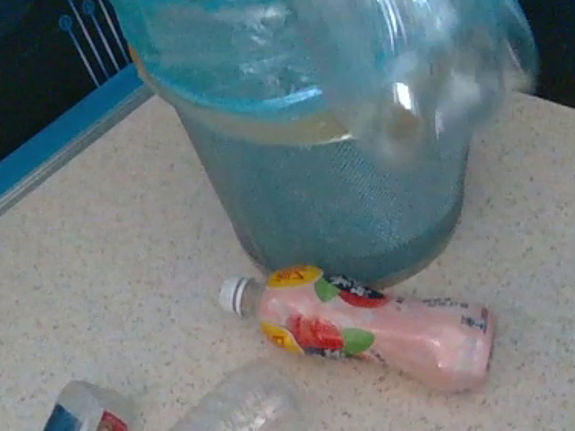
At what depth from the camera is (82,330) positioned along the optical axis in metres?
0.536

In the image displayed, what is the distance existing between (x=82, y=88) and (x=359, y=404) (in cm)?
57.7

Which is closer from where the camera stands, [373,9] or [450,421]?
[373,9]

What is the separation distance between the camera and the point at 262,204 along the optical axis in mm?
443

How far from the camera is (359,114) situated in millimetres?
334

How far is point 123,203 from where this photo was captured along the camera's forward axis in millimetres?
639

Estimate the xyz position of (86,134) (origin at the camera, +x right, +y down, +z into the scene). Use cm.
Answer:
(-25.8, -10.4, 76.7)

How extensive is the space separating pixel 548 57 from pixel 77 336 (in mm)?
516

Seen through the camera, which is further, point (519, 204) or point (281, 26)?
point (519, 204)

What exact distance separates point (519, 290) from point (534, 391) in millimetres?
88

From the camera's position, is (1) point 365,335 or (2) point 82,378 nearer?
(1) point 365,335

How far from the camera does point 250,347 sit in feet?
1.623

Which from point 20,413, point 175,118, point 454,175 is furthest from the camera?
point 175,118

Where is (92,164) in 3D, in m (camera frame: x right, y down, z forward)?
(-0.226, -0.058, 0.693)

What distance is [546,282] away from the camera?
0.488 m

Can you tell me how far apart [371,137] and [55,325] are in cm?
36.1

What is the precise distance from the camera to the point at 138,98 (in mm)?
794

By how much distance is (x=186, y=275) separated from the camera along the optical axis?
21.97 inches

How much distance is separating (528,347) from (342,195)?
188 millimetres

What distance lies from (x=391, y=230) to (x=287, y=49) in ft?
0.626

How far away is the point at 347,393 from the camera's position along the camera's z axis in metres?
0.453

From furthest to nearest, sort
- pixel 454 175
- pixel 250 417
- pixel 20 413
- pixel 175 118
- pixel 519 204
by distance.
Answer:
pixel 175 118, pixel 519 204, pixel 20 413, pixel 454 175, pixel 250 417

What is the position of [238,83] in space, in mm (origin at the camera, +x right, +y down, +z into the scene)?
(-27, -71, 330)
